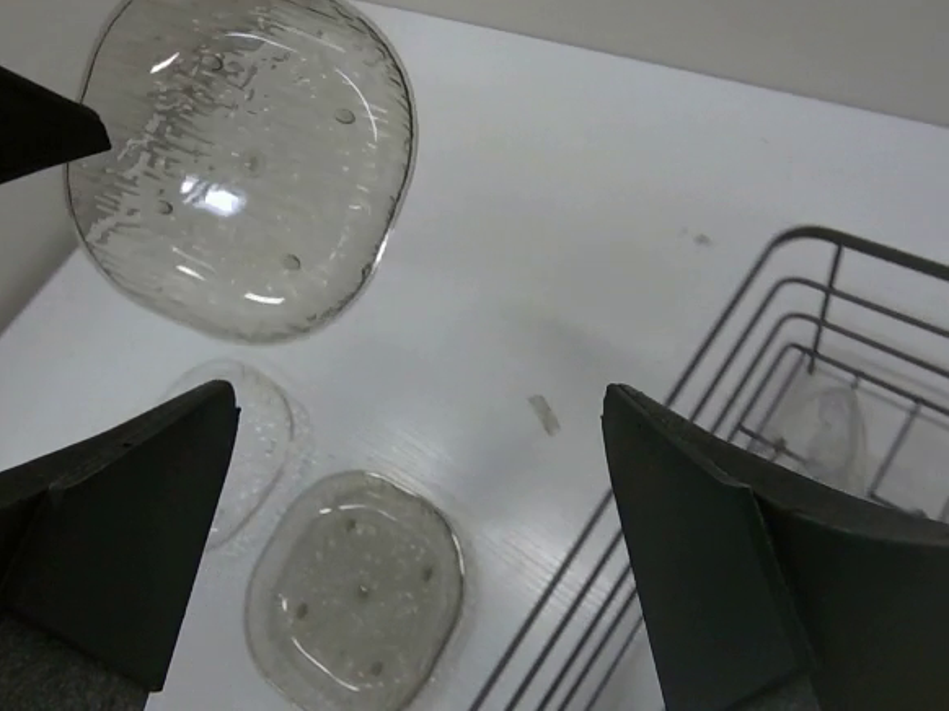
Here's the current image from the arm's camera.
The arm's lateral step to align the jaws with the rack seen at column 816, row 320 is 224mm right.
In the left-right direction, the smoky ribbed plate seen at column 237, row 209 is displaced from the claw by 77mm left.
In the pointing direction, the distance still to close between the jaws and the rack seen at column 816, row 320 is 157mm.
